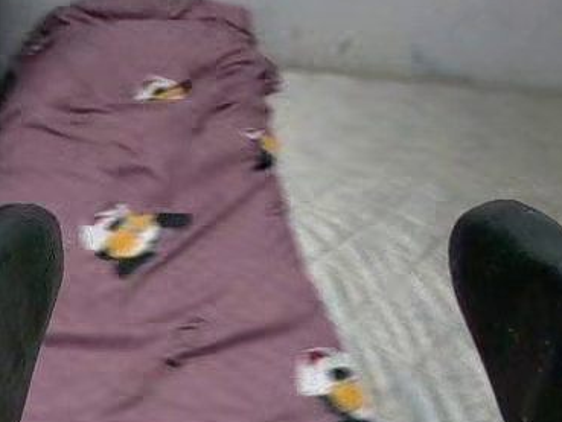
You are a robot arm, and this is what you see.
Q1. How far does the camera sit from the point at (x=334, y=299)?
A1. Somewhere near 72.9 centimeters.

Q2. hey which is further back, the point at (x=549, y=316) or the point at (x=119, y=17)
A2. The point at (x=119, y=17), it's more distant.

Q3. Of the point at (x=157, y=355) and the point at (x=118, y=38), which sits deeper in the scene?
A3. The point at (x=118, y=38).

